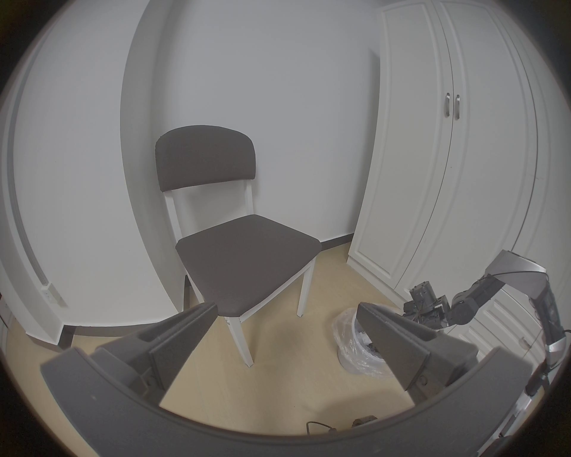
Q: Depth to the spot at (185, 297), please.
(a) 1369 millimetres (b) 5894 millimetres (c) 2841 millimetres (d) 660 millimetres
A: (d) 660 millimetres
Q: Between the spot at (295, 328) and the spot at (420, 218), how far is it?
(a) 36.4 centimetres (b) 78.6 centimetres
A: (b) 78.6 centimetres
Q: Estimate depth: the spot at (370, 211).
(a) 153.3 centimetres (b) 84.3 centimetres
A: (b) 84.3 centimetres
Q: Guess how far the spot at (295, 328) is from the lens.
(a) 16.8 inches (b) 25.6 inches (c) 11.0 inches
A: (b) 25.6 inches
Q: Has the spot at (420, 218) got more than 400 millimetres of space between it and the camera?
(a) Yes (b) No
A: (a) Yes
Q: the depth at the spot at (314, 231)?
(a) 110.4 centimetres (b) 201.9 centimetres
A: (a) 110.4 centimetres
